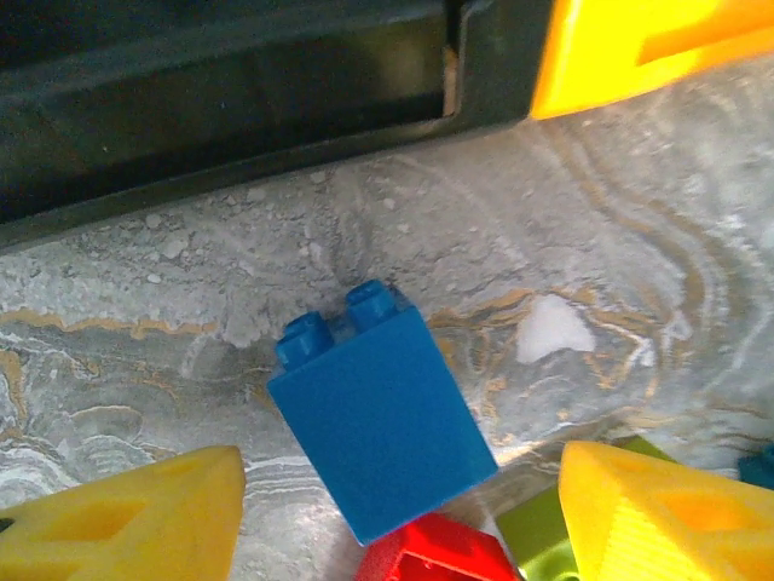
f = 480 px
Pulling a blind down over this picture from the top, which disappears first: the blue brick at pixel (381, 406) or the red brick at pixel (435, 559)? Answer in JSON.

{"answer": "the blue brick"}

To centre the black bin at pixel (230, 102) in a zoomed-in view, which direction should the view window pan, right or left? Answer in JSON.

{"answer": "left"}

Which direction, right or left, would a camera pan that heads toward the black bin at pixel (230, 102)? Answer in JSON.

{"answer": "left"}

